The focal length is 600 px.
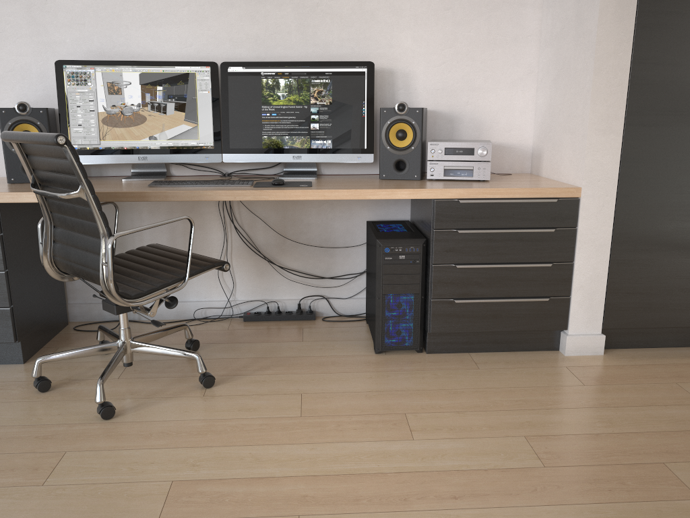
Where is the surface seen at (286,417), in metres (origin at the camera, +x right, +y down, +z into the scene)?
(-0.21, 0.56, 2.14)

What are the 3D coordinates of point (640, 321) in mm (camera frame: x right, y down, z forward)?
(1319, 278, 2667)

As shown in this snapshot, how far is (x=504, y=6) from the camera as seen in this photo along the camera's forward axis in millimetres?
2880

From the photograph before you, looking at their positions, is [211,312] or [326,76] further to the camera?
[211,312]

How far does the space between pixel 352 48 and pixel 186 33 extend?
791 millimetres

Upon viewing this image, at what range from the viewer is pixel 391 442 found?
197cm

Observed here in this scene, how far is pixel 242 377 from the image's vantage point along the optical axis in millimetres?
2454

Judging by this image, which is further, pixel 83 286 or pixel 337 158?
pixel 83 286

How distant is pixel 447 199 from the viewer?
2.50 m

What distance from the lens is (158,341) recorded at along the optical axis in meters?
2.84

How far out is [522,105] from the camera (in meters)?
3.00

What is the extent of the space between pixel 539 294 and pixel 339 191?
3.22ft

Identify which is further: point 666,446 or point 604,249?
point 604,249

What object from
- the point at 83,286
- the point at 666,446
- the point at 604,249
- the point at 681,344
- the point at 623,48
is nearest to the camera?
the point at 666,446

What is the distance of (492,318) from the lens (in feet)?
8.60

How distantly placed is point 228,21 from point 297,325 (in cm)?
151

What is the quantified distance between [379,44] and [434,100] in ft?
1.26

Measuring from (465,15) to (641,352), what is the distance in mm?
1774

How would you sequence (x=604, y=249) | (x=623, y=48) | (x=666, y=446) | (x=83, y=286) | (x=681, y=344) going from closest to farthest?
(x=666, y=446)
(x=623, y=48)
(x=604, y=249)
(x=681, y=344)
(x=83, y=286)

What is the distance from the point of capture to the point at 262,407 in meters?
2.21

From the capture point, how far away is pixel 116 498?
1.69 metres

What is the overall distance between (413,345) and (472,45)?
58.4 inches

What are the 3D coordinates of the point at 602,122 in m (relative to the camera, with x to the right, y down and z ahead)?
(1.05, -0.56, 2.44)
